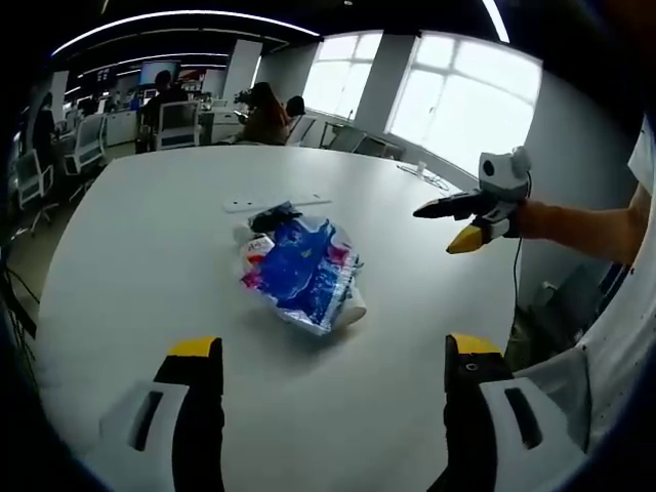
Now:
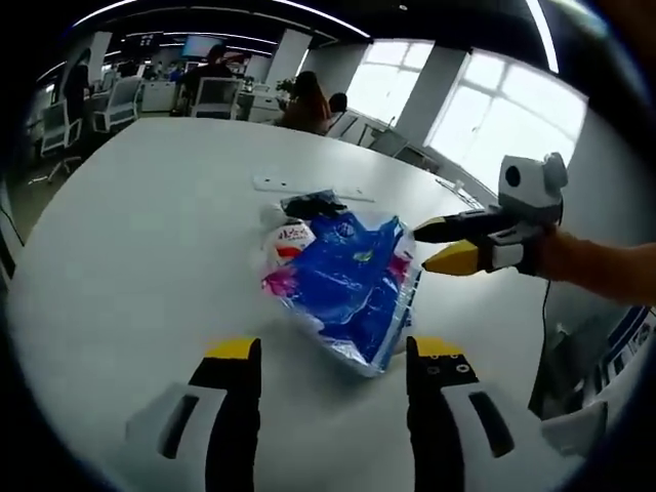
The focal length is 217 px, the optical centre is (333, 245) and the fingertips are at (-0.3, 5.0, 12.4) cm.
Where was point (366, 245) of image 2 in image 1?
[308, 244]
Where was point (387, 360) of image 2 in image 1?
[333, 322]
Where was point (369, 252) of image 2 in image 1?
[309, 250]
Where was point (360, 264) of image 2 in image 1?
[304, 259]
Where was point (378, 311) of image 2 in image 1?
[322, 289]
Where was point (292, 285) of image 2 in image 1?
[261, 280]
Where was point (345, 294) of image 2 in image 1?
[295, 281]
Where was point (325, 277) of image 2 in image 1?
[282, 272]
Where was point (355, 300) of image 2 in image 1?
[301, 285]
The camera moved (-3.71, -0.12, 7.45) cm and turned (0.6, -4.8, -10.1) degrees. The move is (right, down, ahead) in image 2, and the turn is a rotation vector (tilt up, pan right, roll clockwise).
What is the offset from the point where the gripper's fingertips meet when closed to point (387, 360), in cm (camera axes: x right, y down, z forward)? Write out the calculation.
Match in image 1: (333, 322)
Lens distortion: too large to triangulate
Estimated depth ≈ 14.1 cm
Right of the camera ≈ 4.0 cm
Down from the camera ≈ 8.6 cm
From the fingertips = (right, down, depth) − fingertips = (4.0, 8.6, 14.1) − (-0.3, 5.0, 12.4) = (4.3, 3.6, 1.7) cm
Is that point where the fingertips would close? no
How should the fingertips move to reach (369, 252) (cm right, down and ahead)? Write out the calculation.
Match in image 1: (309, 250)
Lens distortion: small
With the camera's turn undone = (309, 250) rotated by (-0.6, 4.8, 10.1) degrees = (326, 250)
Parallax in x = 326 − 369 = -43 px
Pixels from centre = 326 − 333 = -7 px
Depth = (focal length × move right − pixels from centre × move ahead) ÷ parallax = (217 × (-3.71) − (-7) × 7.45) ÷ (-43) = (-805.07 − (-52.15)) ÷ (-43) = -752.92 ÷ (-43) = 17.5 cm
Right of the camera = (x − centre x) × depth ÷ focal length = (369 − 333) × 17.5 ÷ 217 = 2.9 cm
Down from the camera = (y − centre y) × depth ÷ focal length = (252 − 245) × 17.5 ÷ 217 = 0.6 cm
From the fingertips = (right, down, depth) − fingertips = (2.9, 0.6, 17.5) − (-0.3, 5.0, 12.4) = (3.2, -4.4, 5.1) cm
Is that point where the fingertips would close? no
